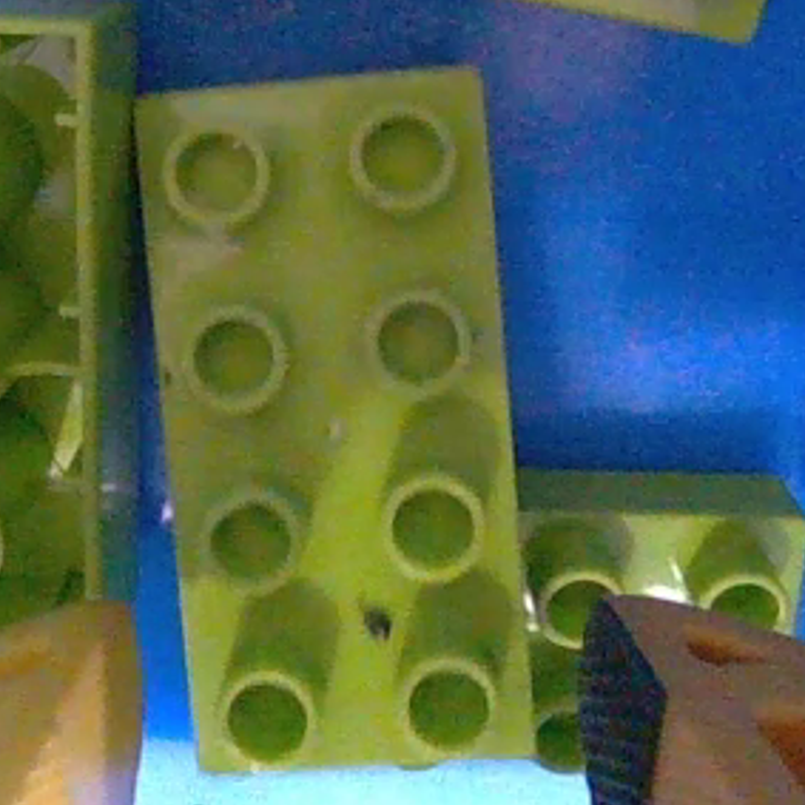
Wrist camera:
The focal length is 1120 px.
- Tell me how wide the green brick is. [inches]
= 1.3
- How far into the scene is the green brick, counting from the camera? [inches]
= 4.2
